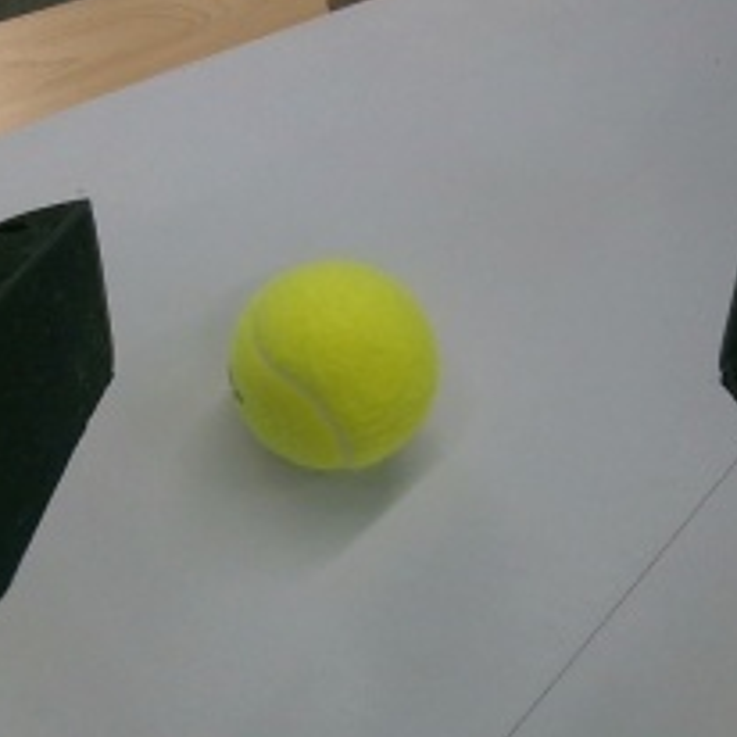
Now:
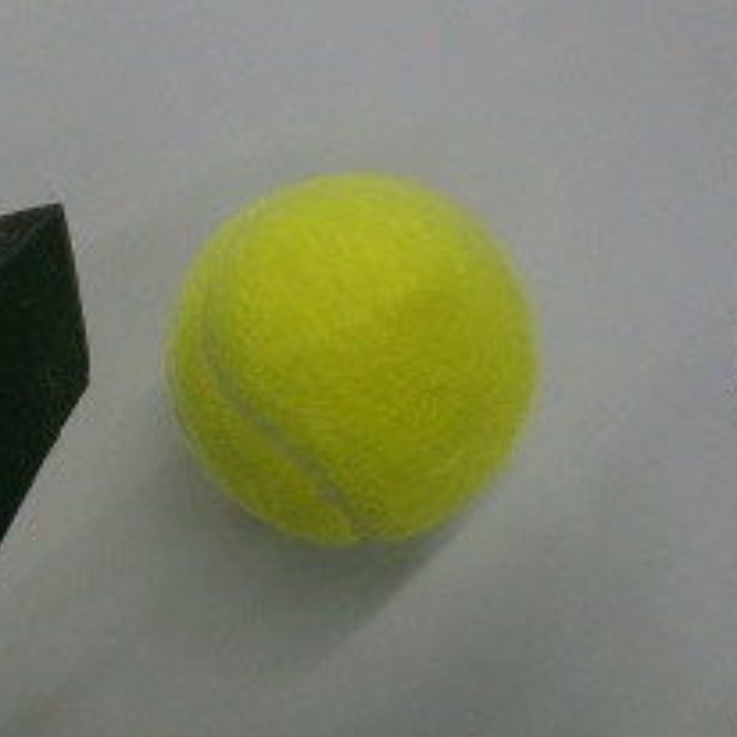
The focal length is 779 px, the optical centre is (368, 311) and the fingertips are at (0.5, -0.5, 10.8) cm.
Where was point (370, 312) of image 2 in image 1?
[345, 314]
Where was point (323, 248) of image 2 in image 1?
[317, 285]
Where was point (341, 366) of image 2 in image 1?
[330, 339]
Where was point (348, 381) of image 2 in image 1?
[334, 347]
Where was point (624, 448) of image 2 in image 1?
[518, 441]
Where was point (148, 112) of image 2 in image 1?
[191, 259]
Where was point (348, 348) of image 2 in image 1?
[333, 331]
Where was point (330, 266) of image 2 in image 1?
[322, 293]
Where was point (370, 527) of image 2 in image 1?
[348, 440]
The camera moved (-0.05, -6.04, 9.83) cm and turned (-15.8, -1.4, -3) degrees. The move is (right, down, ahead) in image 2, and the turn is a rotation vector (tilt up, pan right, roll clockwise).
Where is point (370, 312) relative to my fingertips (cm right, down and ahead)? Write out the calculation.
Same point in image 1: (345, 314)
Lens distortion: small
Without the rotation = (345, 314) rotated by (15.8, 1.4, 3) degrees = (369, 93)
Shift in y = 93 − 312 = -219 px
Pixels from centre = 93 − 311 = -218 px
Depth = (focal length × move down − pixels from centre × move ahead) / shift = (779 × (-6.04) − (-218) × 9.83) / (-219) = (-4705.16 − (-2142.94)) / (-219) = -2562.22 / (-219) = 11.7 cm
Right of the camera = (x − centre x) × depth / focal length = (370 − 368) × 11.7 / 779 = 0.0 cm
Down from the camera = (y − centre y) × depth / focal length = (312 − 311) × 11.7 / 779 = 0.0 cm
Offset = (right, down, depth) − fingertips = (0.0, 0.0, 11.7) − (0.5, -0.5, 10.8) = (-0.5, 0.5, 0.9) cm
Between the fingers? maybe
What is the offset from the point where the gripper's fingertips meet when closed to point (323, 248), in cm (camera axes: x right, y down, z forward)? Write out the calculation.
Same point in image 1: (317, 285)
Lens distortion: small
Without the rotation = (317, 285) rotated by (15.8, 1.4, 3) degrees = (341, 60)
Shift in y = 60 − 248 = -188 px
Pixels from centre = 60 − 311 = -251 px
Depth = (focal length × move down − pixels from centre × move ahead) / shift = (779 × (-6.04) − (-251) × 9.83) / (-188) = (-4705.16 − (-2467.33)) / (-188) = -2237.83 / (-188) = 11.9 cm
Right of the camera = (x − centre x) × depth / focal length = (323 − 368) × 11.9 / 779 = -0.7 cm
Down from the camera = (y − centre y) × depth / focal length = (248 − 311) × 11.9 / 779 = -1.0 cm
Offset = (right, down, depth) − fingertips = (-0.7, -1.0, 11.9) − (0.5, -0.5, 10.8) = (-1.2, -0.5, 1.1) cm
Between the fingers? maybe
